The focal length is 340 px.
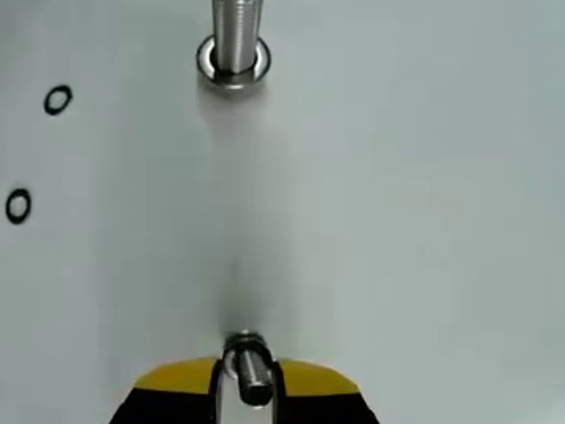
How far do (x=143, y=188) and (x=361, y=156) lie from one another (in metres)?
0.108

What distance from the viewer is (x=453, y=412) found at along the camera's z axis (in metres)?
0.152

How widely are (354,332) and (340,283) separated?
0.083ft

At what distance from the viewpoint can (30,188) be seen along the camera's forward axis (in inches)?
5.42

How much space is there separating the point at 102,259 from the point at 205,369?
0.081 meters

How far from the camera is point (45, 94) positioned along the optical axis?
0.482ft

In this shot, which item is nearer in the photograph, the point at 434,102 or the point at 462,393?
the point at 462,393

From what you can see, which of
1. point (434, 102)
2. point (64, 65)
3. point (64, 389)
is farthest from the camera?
point (434, 102)

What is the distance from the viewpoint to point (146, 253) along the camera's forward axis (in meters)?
0.143

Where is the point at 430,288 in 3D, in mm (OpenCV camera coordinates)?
(79, 39, 162)

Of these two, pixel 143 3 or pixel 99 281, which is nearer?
pixel 99 281

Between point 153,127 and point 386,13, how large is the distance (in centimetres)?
16.9

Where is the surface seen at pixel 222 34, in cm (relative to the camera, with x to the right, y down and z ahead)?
(-2.2, -7.3, 12.3)

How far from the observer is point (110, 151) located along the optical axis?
0.148 m

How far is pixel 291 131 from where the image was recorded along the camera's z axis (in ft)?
0.538

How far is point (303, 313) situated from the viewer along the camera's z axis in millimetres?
149

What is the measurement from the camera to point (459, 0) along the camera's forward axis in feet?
0.696
